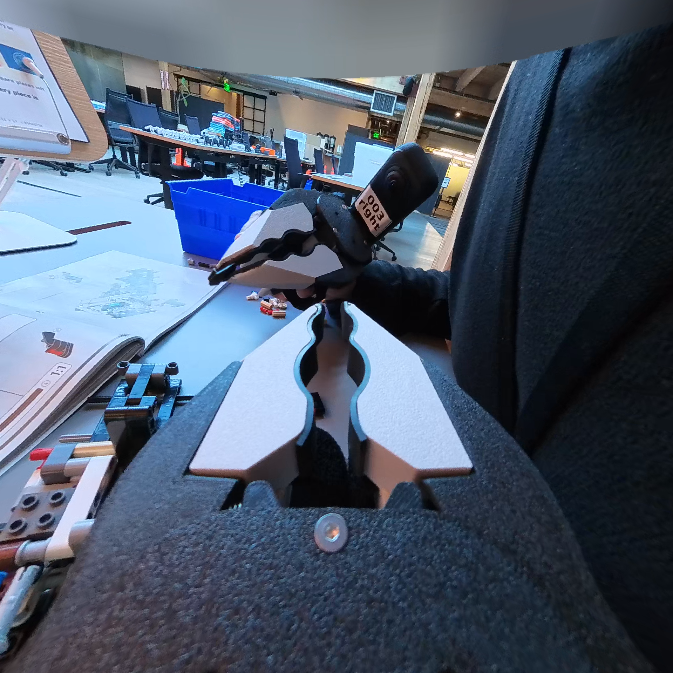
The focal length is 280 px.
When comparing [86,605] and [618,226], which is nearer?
[86,605]

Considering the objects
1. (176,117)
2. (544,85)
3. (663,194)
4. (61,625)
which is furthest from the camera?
(176,117)

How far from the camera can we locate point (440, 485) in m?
0.061

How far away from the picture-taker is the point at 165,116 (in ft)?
12.228

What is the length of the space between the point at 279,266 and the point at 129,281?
0.265m

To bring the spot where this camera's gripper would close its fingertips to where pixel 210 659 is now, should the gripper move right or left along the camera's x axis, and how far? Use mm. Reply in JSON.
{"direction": "left", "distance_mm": 17}

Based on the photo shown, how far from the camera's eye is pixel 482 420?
0.076 meters

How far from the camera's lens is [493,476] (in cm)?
6.3

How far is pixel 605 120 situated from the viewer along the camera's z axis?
13.7 cm

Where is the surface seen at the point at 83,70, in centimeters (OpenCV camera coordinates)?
(-440.9, -462.3, 491.6)

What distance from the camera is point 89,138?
37.8 cm

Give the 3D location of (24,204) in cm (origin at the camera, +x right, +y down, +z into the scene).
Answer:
(-54.4, -23.0, 49.3)

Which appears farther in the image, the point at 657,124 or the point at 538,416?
the point at 538,416

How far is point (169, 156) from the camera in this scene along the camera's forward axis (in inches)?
111.83

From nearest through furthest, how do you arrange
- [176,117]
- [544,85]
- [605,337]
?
[605,337]
[544,85]
[176,117]

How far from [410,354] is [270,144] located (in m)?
5.657

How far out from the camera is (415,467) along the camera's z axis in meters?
0.064

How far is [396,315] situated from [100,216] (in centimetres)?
57.4

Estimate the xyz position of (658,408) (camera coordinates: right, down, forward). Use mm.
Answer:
(137, 31, 120)

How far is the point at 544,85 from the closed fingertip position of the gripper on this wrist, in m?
0.188

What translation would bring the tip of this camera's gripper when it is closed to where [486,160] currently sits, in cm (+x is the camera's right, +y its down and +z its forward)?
(12.7, -13.4, 8.6)

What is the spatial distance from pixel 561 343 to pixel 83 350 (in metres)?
0.314

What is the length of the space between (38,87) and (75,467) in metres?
0.478

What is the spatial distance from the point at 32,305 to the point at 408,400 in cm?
36.2

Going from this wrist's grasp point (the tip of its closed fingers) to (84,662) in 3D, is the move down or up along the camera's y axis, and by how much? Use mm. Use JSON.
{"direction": "down", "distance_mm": 57}

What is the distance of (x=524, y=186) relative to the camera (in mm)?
178
